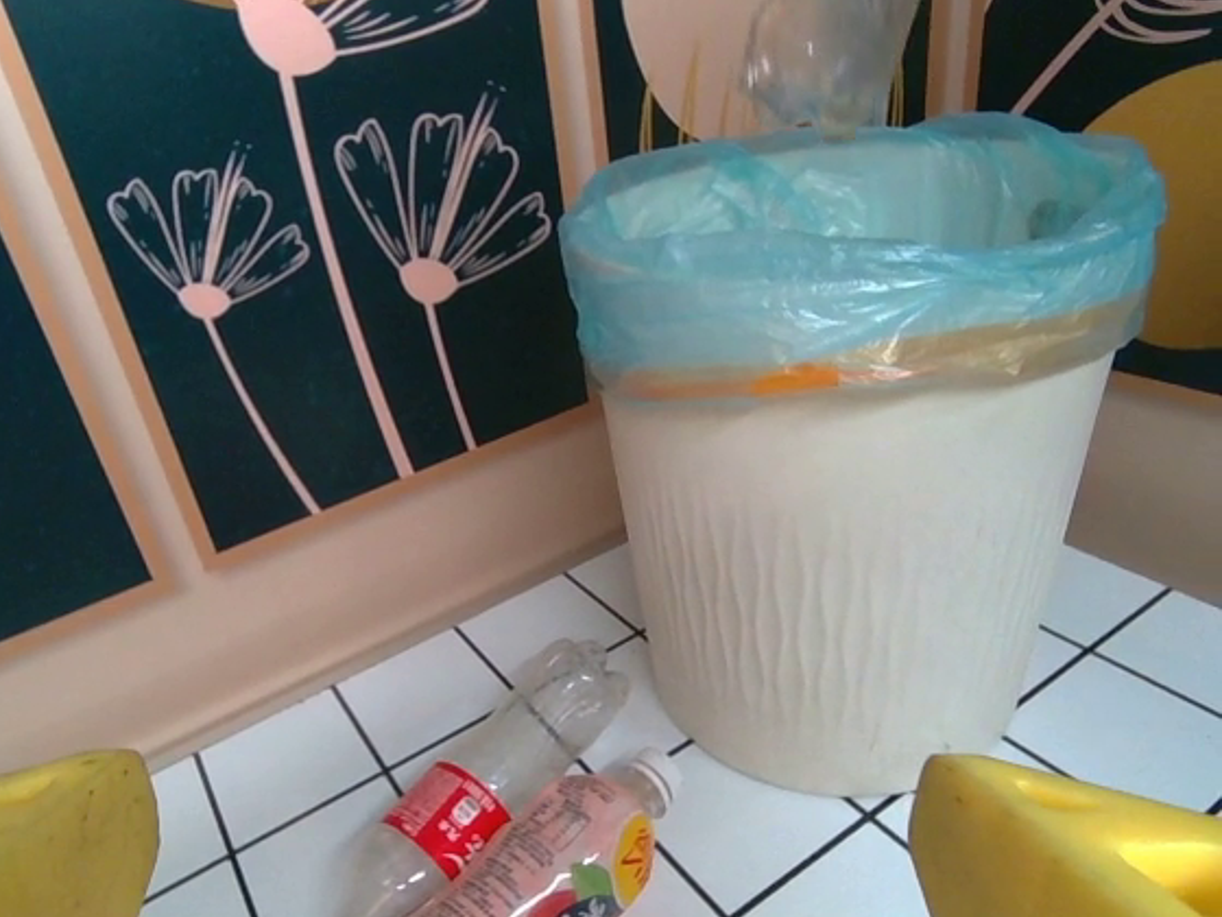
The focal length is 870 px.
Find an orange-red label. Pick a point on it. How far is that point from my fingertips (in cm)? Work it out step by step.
Where the fingertips would meet: pixel (532, 795), depth ~ 9.4 cm
Orange-red label: pixel (448, 813), depth ~ 43.5 cm
Ahead = object depth - fingertip depth = 43.5 - 9.4 = 34.1 cm
Right of the fingertips ~ -3.7 cm
Down from the fingertips ~ 13.3 cm
Straight-line distance = sqrt(ahead**2 + right**2 + down**2) = sqrt(34.1**2 + (-3.7)**2 + 13.3**2) = 36.8 cm
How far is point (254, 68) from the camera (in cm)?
49.0
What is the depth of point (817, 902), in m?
0.423
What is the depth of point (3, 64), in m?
0.431
